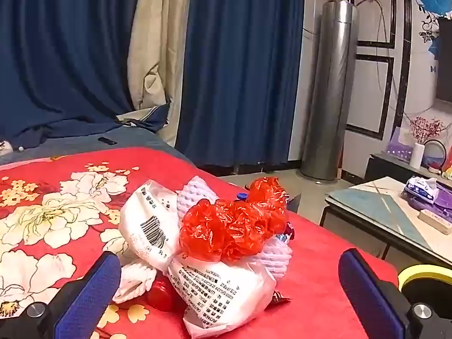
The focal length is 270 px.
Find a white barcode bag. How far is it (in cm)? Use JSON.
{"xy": [148, 227], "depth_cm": 23.6}
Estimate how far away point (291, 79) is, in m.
2.240
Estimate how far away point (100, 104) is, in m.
1.588
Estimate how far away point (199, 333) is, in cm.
18.9
